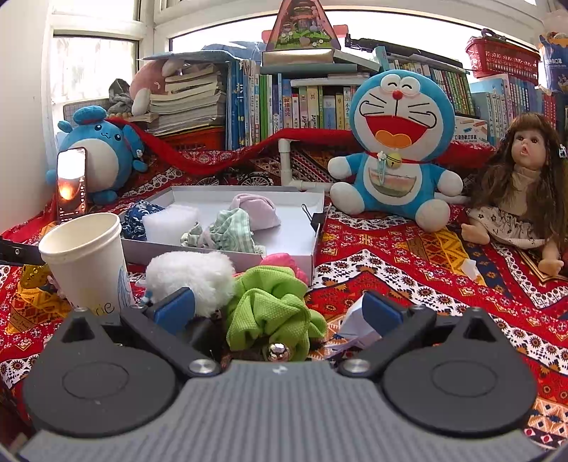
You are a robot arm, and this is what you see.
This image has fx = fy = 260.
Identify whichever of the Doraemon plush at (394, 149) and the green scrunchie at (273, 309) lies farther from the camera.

The Doraemon plush

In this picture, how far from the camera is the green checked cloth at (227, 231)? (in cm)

26.7 cm

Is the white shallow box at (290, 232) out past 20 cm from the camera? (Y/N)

Y

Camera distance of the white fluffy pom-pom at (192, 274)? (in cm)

16.8 cm

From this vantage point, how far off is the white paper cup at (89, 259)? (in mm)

145 mm

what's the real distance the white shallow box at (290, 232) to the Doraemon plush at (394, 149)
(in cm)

19.6 cm

